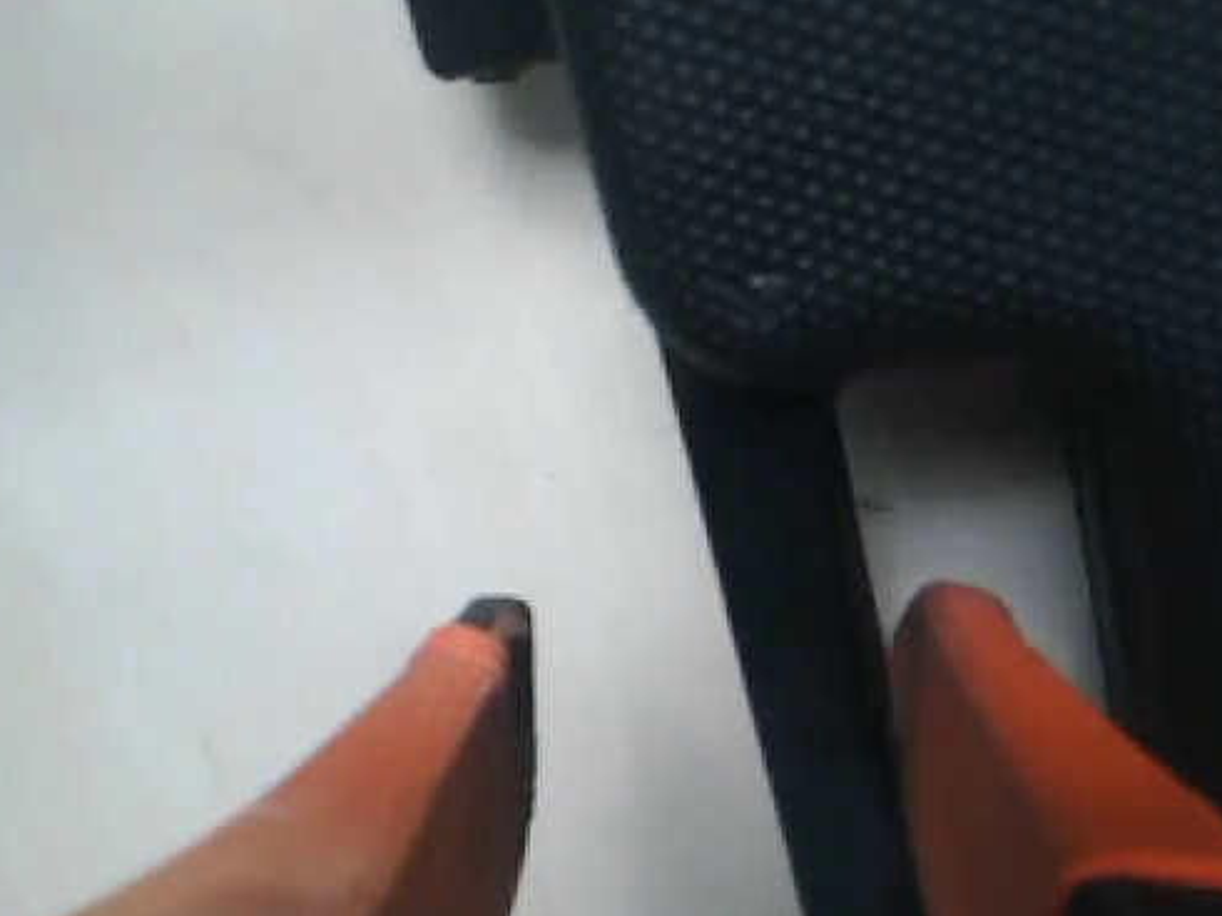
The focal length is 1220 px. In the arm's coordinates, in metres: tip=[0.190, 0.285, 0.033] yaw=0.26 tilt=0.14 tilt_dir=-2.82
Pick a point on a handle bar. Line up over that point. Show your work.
Handle bar: pixel (760, 486)
Where the gripper would land: (730, 662)
Offset right in the image ≈ 0.003 m
Offset up in the image ≈ 0.019 m
Image right, in the arm's axes = (cos(yaw), sin(yaw)) = (cos(0.26), sin(0.26)) = (0.966, 0.257)
Image up, in the arm's axes = (-sin(yaw), cos(yaw)) = (-0.257, 0.966)
Move = offset right * image right + offset up * image up = 0.003 * (0.966, 0.257) + 0.019 * (-0.257, 0.966) = (-0.002, 0.019) m
Goal = tip + move = (0.190, 0.285) + (-0.002, 0.019) = (0.188, 0.304) m
Length of the move = sqrt((-0.002)^2 + 0.019^2) = 0.019 m
Lined up before the move (within 0.02 m)? 0.019 < 0.02, so yes
